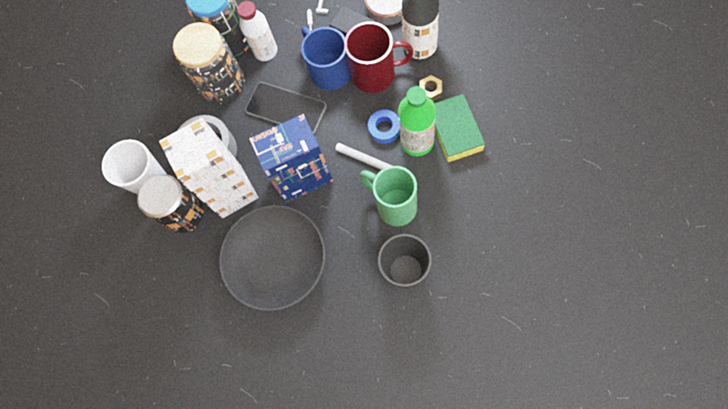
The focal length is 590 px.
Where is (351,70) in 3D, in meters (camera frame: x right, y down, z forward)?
(-0.022, -0.240, 1.053)

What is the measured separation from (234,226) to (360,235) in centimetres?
21.4

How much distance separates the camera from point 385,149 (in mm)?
1058

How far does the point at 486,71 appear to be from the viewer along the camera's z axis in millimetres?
1086

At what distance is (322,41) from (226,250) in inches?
16.48

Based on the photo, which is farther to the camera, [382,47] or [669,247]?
[382,47]

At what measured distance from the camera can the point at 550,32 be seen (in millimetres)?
1099

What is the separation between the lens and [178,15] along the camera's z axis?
1.19 metres

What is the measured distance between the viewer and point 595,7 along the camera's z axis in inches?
43.52

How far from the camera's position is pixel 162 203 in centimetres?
94.6

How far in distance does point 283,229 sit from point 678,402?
67.9 centimetres

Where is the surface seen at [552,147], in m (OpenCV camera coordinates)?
(0.329, -0.100, 1.031)

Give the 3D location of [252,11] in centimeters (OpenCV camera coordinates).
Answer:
(-19.2, -33.2, 101.5)

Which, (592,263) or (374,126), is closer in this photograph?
(592,263)

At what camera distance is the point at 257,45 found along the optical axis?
1086mm

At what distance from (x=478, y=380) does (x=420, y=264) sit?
0.20m

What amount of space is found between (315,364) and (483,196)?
1.311 ft

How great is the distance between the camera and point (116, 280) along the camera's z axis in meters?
1.03

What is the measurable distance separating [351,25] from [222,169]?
401mm

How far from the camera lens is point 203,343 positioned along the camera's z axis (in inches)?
38.73
